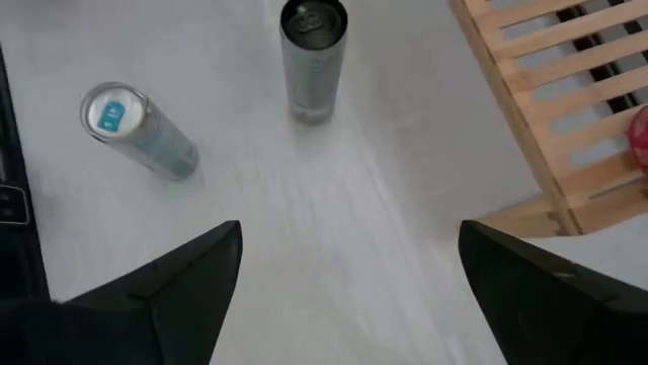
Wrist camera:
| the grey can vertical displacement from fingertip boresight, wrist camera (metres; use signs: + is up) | 0.055 |
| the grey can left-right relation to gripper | left |
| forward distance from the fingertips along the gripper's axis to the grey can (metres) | 0.198 |
